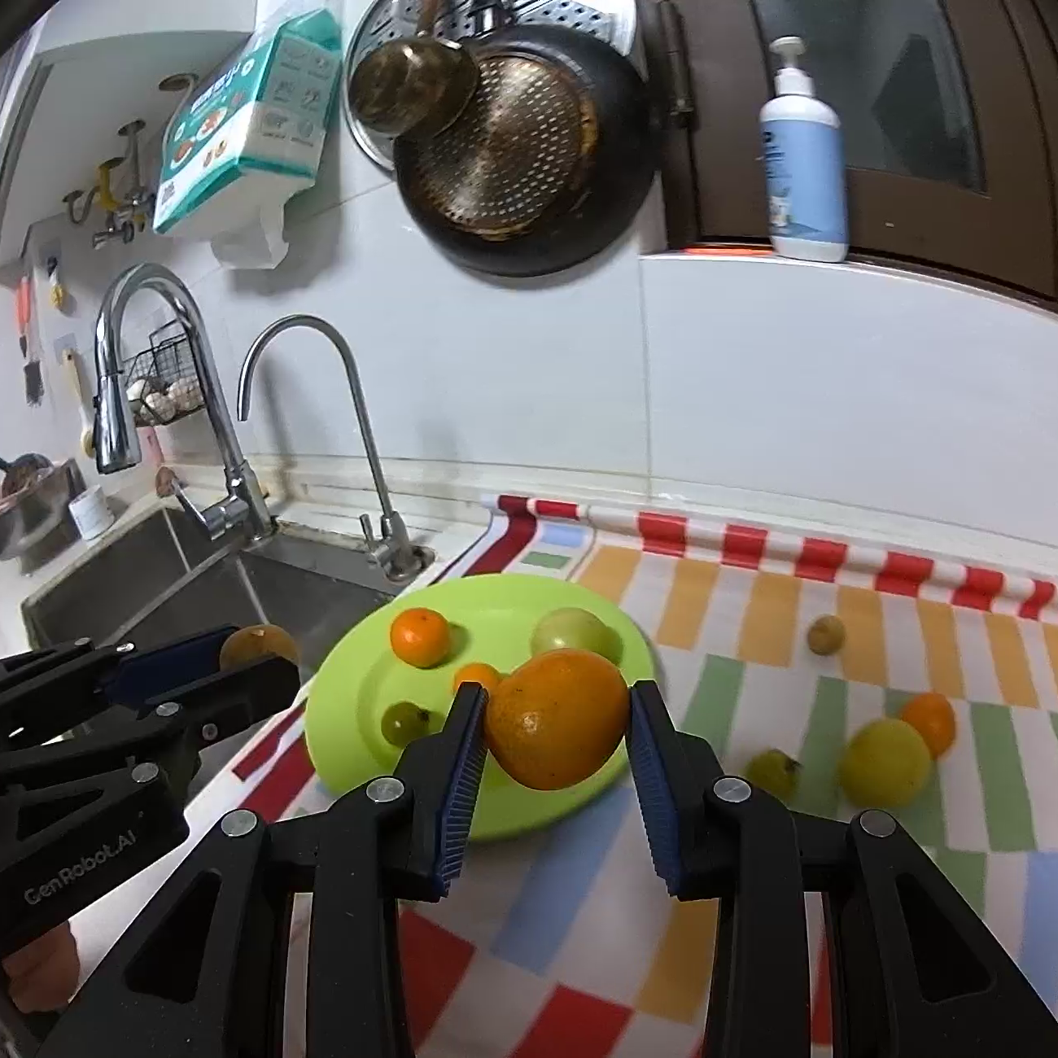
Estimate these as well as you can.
the large orange at (558, 725) range from camera ... 103 millimetres
required jaw opening for the large orange at (558, 725) ... 35 millimetres
line length the pale green fruit at (579, 631) to the large orange at (558, 725) ... 184 millimetres
far object the little brown fruit at (827, 633) vs the yellow-green fruit at (885, 762) ... the little brown fruit
the little brown fruit at (827, 633) / the small green fruit at (405, 723) distance ... 269 millimetres
